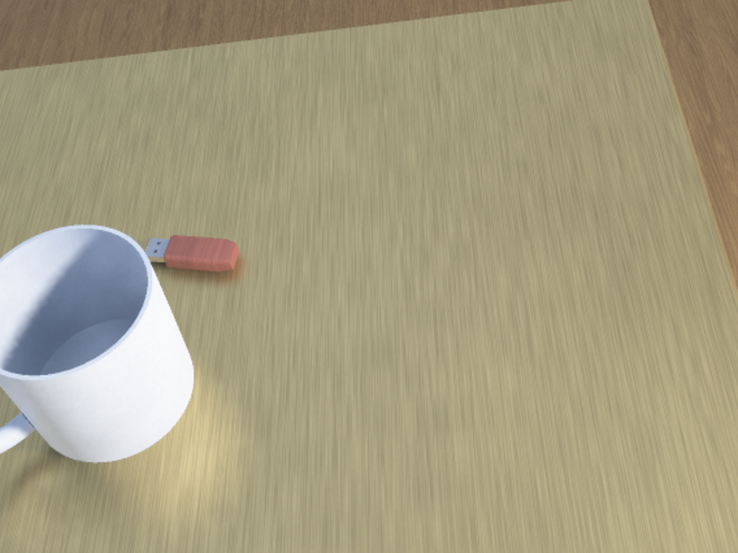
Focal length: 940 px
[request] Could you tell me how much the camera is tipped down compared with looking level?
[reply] Approximately 51 degrees.
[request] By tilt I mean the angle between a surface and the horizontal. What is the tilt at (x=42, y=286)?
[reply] Approximately 89 degrees.
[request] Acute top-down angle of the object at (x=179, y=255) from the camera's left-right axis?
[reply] Approximately 11 degrees.
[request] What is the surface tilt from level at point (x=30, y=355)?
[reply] Approximately 89 degrees.
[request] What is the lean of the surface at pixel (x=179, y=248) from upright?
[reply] Approximately 90 degrees.
